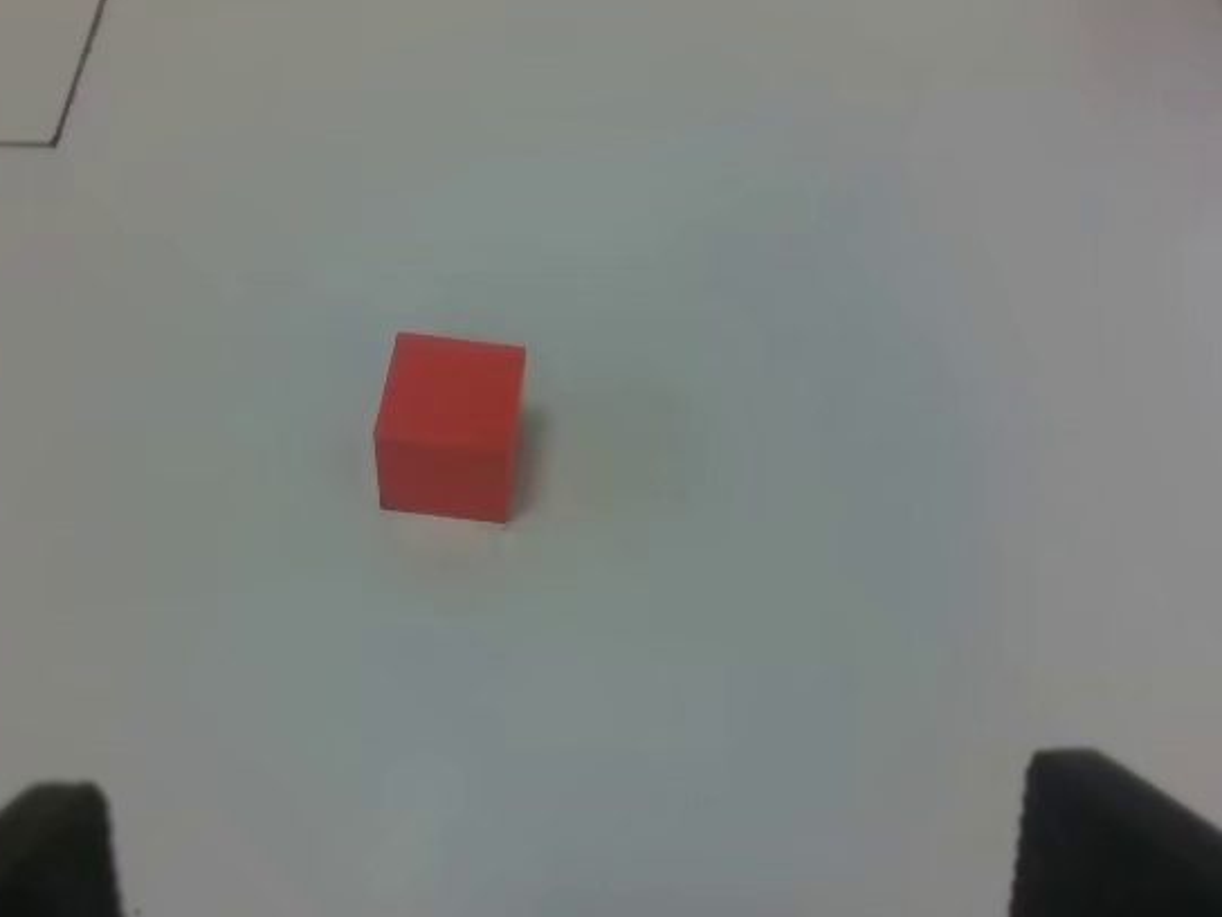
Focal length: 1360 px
Hey, how wide's the gripped red cube seen at (448, 423), in inches?
1.5 inches
please estimate depth for the gripped red cube seen at (448, 423)
Use inches.
15.1 inches
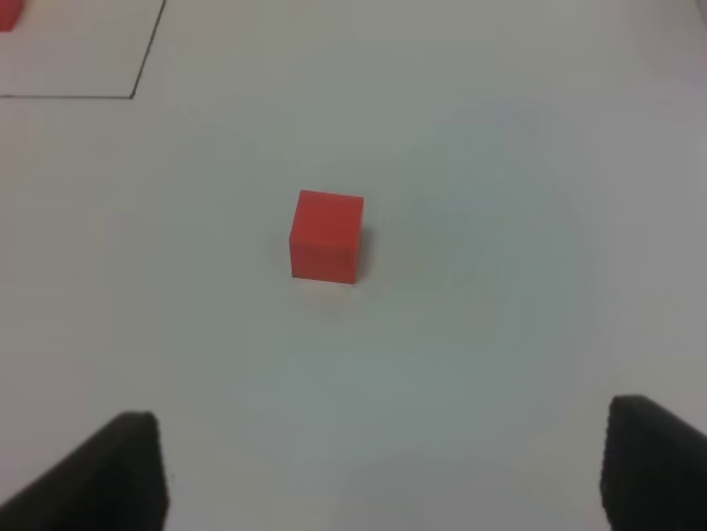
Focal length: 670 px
please estimate depth for the gripped red cube seen at (325, 237)
Use inches.
15.1 inches
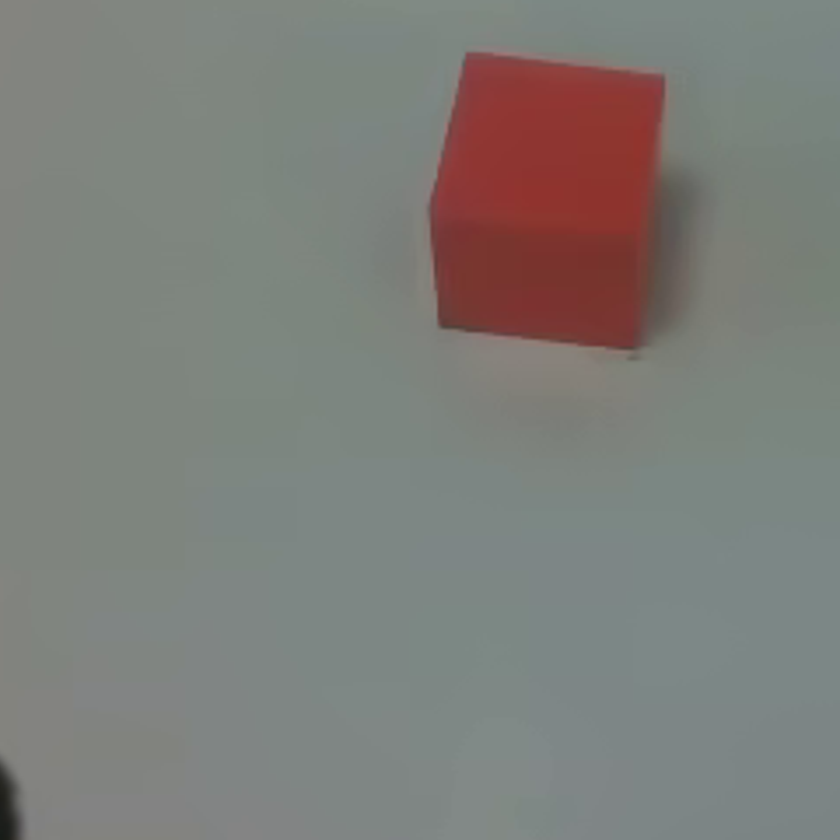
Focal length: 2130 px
please estimate depth for the gripped red cube seen at (544, 201)
Use inches.
15.1 inches
